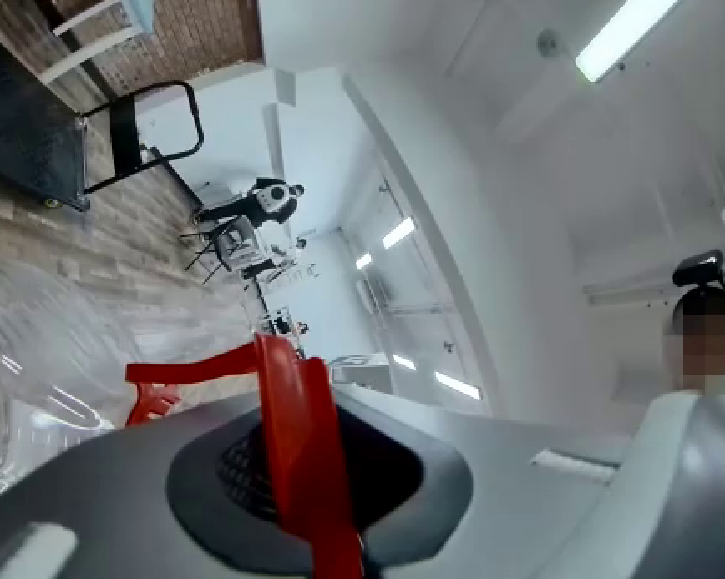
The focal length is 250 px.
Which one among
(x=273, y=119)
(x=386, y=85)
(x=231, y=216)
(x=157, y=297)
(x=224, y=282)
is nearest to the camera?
(x=157, y=297)

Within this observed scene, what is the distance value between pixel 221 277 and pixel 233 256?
860 mm

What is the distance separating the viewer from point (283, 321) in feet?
14.877

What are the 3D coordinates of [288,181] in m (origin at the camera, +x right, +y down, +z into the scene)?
(-1.049, -1.593, 3.358)

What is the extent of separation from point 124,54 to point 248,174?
86.91 inches

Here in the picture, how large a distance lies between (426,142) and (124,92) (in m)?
2.464

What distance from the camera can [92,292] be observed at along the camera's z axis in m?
0.776

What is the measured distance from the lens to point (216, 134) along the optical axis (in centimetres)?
202.3

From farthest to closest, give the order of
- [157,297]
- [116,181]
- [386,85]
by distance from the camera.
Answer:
[386,85] → [157,297] → [116,181]

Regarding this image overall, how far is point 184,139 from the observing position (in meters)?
1.704

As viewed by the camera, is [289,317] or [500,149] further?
[289,317]

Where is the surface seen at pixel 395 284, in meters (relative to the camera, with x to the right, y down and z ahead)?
(0.649, -0.095, 5.096)

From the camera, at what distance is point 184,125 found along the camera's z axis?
1.529m

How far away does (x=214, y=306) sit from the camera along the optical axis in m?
2.570

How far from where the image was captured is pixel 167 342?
1.374 metres

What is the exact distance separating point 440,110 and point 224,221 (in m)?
2.771

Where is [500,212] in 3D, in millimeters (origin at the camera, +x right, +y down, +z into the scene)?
(1128, -588, 1932)

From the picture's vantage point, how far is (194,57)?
1141mm

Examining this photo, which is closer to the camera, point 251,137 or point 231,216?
point 251,137

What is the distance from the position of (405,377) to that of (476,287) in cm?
397.2

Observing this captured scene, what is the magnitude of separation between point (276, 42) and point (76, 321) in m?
2.183

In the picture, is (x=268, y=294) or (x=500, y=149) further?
(x=268, y=294)

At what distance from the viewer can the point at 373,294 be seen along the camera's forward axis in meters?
5.077
